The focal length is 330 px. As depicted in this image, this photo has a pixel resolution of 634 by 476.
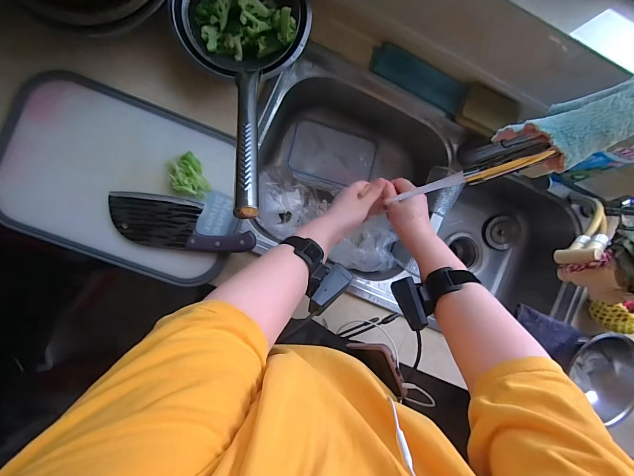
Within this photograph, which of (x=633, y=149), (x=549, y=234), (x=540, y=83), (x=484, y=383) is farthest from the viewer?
(x=549, y=234)

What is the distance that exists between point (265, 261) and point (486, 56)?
536 millimetres

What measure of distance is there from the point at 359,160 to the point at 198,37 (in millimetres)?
384

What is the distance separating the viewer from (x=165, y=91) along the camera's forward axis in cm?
56.2

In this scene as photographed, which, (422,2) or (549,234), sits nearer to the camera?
(422,2)

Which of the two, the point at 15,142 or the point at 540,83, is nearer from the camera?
the point at 15,142

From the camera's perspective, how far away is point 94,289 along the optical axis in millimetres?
1214

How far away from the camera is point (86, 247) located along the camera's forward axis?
553 mm

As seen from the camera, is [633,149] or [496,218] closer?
[633,149]

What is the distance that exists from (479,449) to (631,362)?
0.542m

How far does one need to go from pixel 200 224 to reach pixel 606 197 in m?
0.803

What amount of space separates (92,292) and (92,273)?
9.3 centimetres

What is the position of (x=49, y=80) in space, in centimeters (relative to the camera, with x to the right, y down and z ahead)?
(-42.7, -25.2, 52.4)

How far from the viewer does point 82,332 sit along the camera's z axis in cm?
120.1

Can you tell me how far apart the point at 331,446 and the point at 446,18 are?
25.20 inches

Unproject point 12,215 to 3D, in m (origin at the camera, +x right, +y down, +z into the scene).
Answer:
(-0.491, -0.036, 0.527)

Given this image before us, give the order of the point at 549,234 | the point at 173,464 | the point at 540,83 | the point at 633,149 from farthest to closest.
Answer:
the point at 549,234, the point at 540,83, the point at 633,149, the point at 173,464

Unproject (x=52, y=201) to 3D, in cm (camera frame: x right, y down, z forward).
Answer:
(-43.4, -6.0, 53.8)

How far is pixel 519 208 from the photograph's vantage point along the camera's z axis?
2.658 feet

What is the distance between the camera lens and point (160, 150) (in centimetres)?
56.4

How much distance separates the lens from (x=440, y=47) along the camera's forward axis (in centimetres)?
57.9

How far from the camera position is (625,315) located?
23.92 inches

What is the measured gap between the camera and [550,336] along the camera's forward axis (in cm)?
66.0
